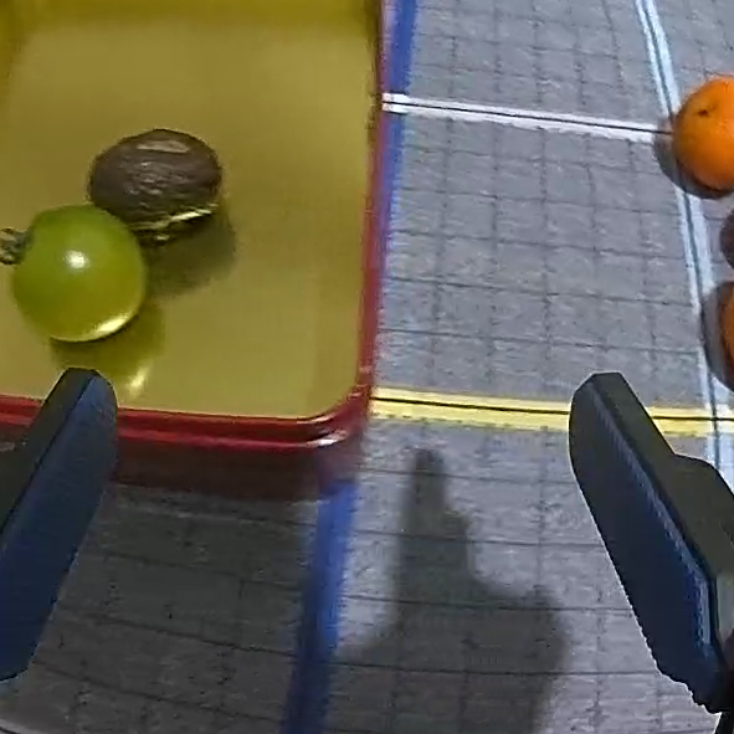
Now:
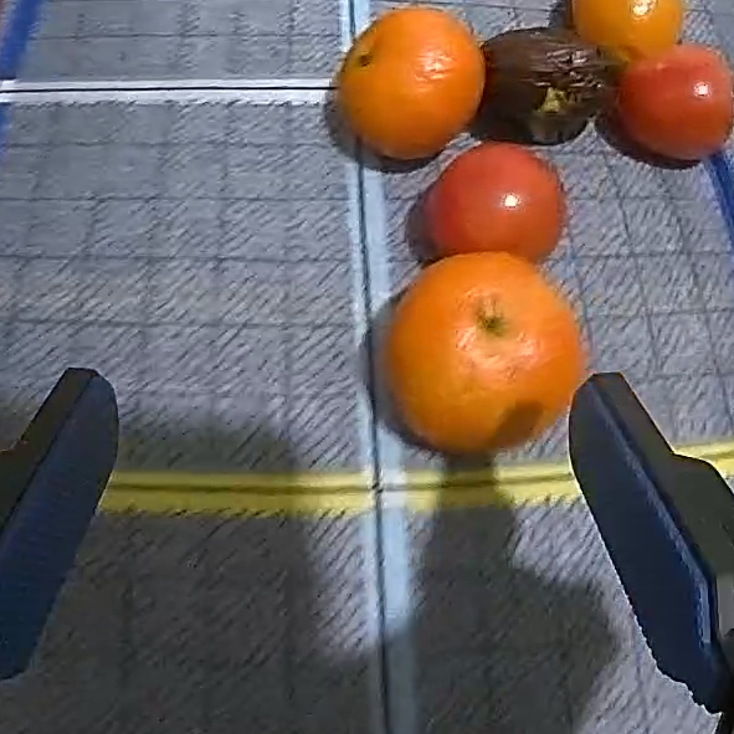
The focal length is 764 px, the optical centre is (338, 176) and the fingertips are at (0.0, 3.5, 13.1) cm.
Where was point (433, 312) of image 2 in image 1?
out of view
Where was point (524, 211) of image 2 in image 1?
out of view
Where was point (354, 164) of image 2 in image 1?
[681, 189]
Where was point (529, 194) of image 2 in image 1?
out of view
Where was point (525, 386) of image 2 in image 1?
out of view
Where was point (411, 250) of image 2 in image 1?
[725, 254]
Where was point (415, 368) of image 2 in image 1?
out of view
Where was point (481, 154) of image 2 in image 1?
out of view
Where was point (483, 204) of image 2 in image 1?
out of view
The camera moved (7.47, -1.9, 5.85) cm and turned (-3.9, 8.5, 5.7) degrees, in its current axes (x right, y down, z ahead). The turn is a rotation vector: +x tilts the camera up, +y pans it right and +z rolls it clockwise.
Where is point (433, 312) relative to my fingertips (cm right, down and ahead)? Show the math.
Same point in image 1: out of view, so can't triangulate
Estimated depth ≈ 14.2 cm
Right of the camera = (x − centre x) × depth / focal length = (433 − 338) × 14.2 / 764 = 1.8 cm
Down from the camera = (y − centre y) × depth / focal length = (312 − 176) × 14.2 / 764 = 2.5 cm
Offset = (right, down, depth) − fingertips = (1.8, 2.5, 14.2) − (0.0, 3.5, 13.1) = (1.8, -1.0, 1.1) cm
Would the fingertips close on that exact spot? maybe
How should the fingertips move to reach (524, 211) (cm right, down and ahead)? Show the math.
Same point in image 1: out of view, so can't triangulate
Estimated depth ≈ 16.2 cm
Right of the camera = (x − centre x) × depth / focal length = (524 − 338) × 16.2 / 764 = 3.9 cm
Down from the camera = (y − centre y) × depth / focal length = (211 − 176) × 16.2 / 764 = 0.7 cm
Offset = (right, down, depth) − fingertips = (3.9, 0.7, 16.2) − (0.0, 3.5, 13.1) = (3.9, -2.8, 3.1) cm
Would the fingertips close on that exact spot? no
